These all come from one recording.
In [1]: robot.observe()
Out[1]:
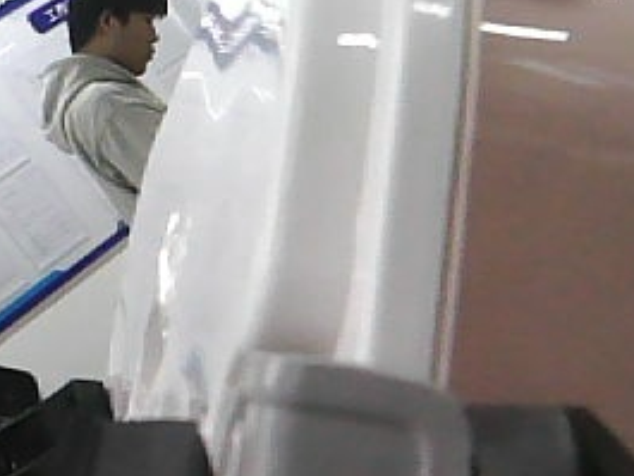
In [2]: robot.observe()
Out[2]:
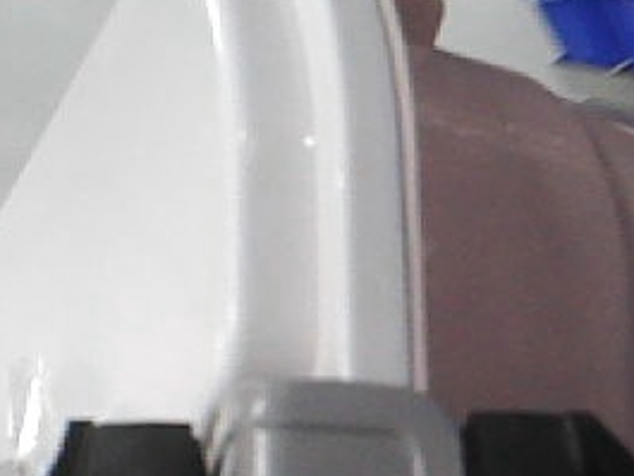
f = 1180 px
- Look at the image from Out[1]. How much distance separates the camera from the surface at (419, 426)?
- Its depth is about 0.101 m.
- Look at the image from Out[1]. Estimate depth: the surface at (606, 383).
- It's about 0.144 m away.
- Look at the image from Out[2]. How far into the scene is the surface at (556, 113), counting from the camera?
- Somewhere near 0.183 m.
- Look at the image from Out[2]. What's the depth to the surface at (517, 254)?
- Maybe 0.155 m.
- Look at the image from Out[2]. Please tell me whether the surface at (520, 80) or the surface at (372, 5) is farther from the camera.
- Farther: the surface at (520, 80)
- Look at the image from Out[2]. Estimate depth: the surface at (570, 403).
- Looks like 0.156 m.
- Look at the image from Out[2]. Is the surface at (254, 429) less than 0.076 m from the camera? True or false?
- false
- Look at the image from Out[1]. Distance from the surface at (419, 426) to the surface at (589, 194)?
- About 0.053 m.
